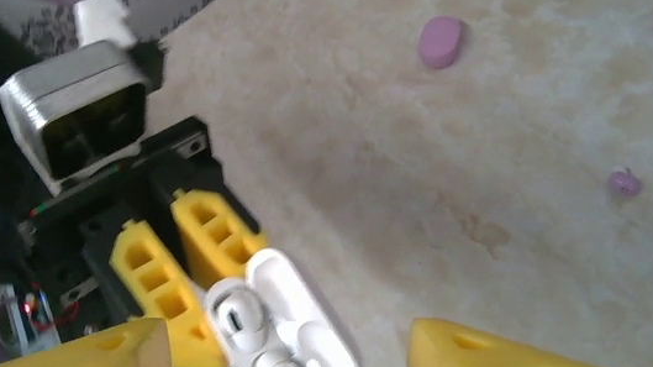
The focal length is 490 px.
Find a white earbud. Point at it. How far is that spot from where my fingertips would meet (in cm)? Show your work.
Where the fingertips would meet: at (289, 342), depth ~ 9.3 cm
White earbud: at (241, 313), depth ~ 17.3 cm
Forward = object depth - fingertip depth = 17.3 - 9.3 = 8.0 cm
Right of the fingertips ~ -1.7 cm
Down from the fingertips ~ 2.0 cm
Straight-line distance = sqrt(forward**2 + right**2 + down**2) = sqrt(8.0**2 + (-1.7)**2 + 2.0**2) = 8.4 cm
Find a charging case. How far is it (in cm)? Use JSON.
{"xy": [301, 331], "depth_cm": 17.2}
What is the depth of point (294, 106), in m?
0.57
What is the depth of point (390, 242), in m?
0.45
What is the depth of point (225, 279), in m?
0.19
